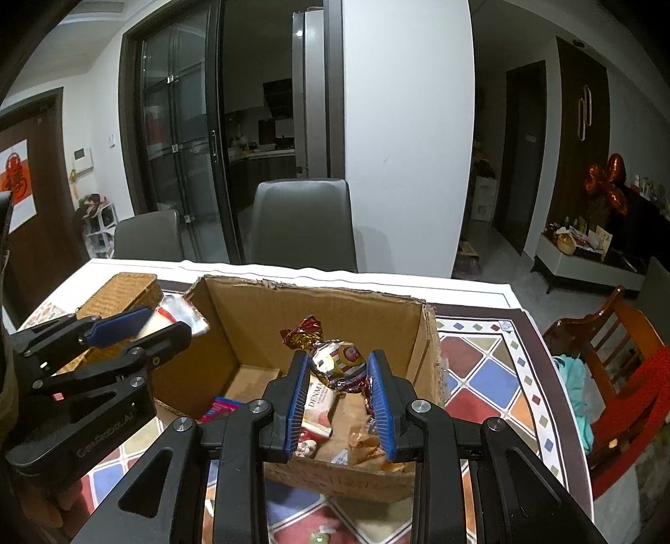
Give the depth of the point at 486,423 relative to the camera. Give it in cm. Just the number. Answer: 7
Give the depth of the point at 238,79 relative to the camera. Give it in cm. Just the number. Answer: 242
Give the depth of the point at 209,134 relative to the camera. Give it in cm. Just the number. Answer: 115
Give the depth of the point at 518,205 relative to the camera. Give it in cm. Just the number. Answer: 226
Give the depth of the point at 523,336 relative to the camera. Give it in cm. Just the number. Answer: 37
